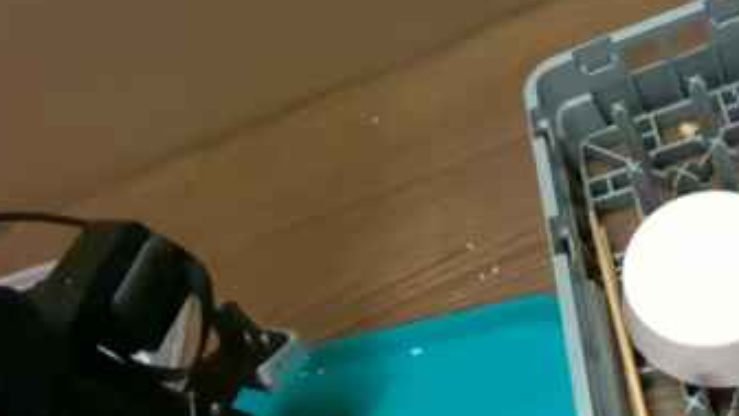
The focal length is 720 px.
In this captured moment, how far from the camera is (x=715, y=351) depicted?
362mm

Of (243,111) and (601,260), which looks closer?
(601,260)

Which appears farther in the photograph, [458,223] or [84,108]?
[84,108]

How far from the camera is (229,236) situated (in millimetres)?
787

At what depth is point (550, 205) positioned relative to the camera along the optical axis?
17.81 inches

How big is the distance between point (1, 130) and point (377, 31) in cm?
47.2

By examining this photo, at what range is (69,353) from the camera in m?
0.398

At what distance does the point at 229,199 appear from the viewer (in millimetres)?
819

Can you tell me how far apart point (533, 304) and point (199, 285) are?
0.239 metres

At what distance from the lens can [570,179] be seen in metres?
0.522

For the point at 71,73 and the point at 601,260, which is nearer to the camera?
the point at 601,260

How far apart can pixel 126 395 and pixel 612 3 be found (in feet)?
1.724

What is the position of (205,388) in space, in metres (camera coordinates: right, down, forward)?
(-0.102, 0.115, 0.463)

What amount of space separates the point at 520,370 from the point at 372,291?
169mm

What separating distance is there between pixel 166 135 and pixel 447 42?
0.360 metres

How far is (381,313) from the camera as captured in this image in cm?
61.8

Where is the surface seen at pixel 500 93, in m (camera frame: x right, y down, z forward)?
(0.126, -0.108, 0.673)

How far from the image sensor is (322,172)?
75.6cm

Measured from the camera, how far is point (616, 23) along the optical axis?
25.07 inches

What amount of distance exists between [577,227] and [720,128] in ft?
0.453

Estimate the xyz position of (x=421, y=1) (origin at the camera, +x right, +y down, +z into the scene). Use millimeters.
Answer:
(53, -202, 709)

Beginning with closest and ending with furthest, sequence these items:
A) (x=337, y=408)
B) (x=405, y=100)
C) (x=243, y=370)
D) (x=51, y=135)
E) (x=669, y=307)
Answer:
(x=669, y=307) < (x=243, y=370) < (x=337, y=408) < (x=405, y=100) < (x=51, y=135)

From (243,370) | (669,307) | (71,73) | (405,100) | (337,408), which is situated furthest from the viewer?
(71,73)
